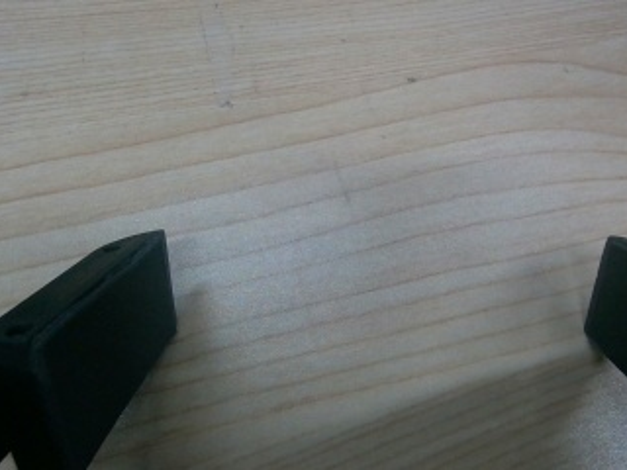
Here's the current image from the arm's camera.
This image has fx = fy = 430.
Comparing the surface at (445, 55) and the surface at (614, 204), the more distant object is the surface at (445, 55).
The distance separating the surface at (614, 204) and the surface at (285, 365) is roughly 4 in.
From the camera's viewpoint, the farther of the surface at (128, 451) and the surface at (422, 192) is the surface at (422, 192).
The surface at (285, 365) sits 4 in from the camera.
From the surface at (349, 375) to the surface at (422, 192) it is 2 in.
